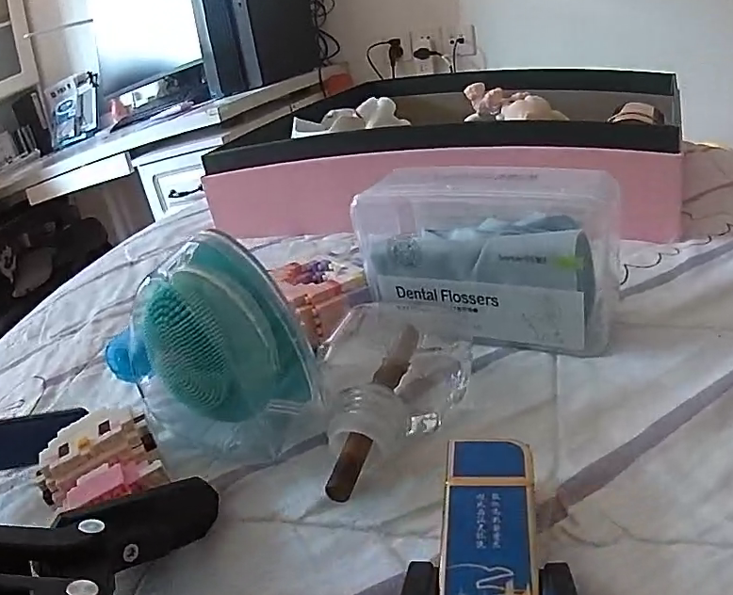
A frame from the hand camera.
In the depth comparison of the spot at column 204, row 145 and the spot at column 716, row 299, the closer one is the spot at column 716, row 299.
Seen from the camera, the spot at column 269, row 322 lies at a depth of 173 millimetres.
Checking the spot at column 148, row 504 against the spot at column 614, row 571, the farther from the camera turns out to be the spot at column 148, row 504.
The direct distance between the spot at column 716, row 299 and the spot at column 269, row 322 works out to 165 millimetres.
